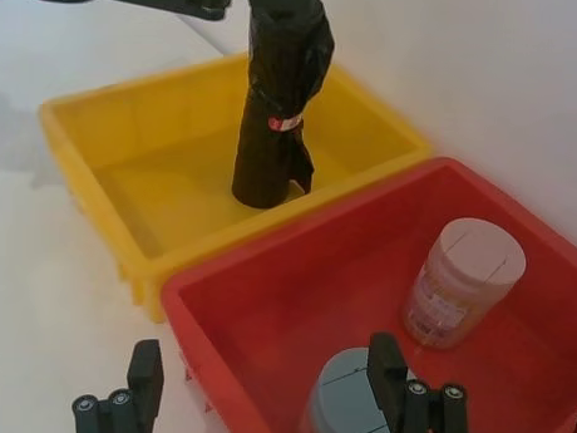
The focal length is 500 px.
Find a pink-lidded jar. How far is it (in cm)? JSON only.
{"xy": [476, 262], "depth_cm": 27.5}
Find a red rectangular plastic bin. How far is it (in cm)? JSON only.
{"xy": [261, 314], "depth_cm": 32.9}
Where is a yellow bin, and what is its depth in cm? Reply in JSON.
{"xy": [144, 147], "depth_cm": 42.1}
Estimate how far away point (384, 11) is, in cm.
37.6
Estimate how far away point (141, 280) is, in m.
0.274
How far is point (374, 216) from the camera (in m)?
0.336
